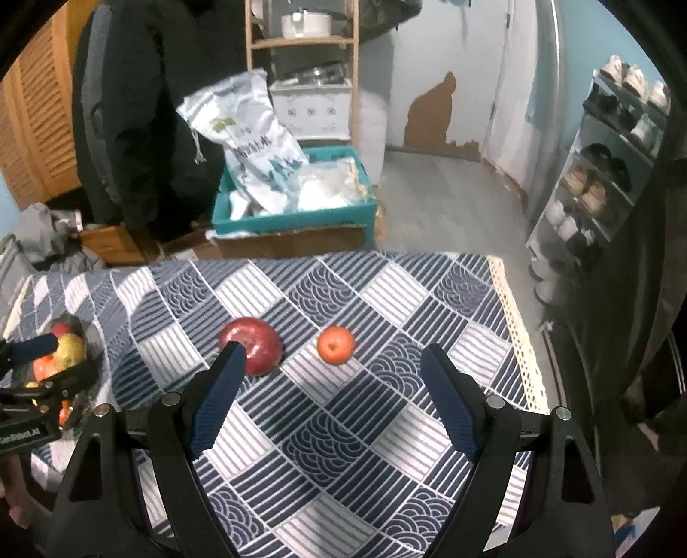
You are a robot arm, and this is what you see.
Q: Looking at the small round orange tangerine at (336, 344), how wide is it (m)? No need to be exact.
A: around 0.05 m
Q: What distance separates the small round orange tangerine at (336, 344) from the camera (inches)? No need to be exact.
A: around 12 in
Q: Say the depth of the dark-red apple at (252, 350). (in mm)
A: around 269 mm
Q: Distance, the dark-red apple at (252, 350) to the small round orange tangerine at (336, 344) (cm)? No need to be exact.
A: around 9 cm
